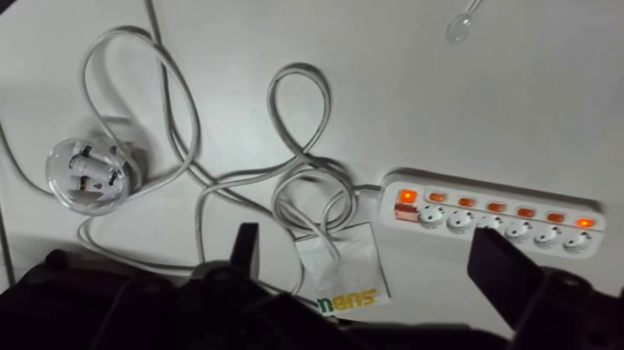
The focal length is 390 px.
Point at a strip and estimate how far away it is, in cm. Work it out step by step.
Position in the image: (388, 209)
Opposite edges: (381, 195), (604, 234)
Span in pixels = sqrt((604 - 381)^2 + (234 - 195)^2) = 226 px
True span ≈ 32.0 cm
Depth = focal length * true span / span in pixels = 390 * 32.0 / 226 = 55.2 cm
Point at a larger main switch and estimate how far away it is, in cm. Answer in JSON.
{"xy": [408, 195], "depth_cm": 56.9}
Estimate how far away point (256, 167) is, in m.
0.613
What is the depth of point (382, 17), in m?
0.515
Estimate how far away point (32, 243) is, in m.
0.707
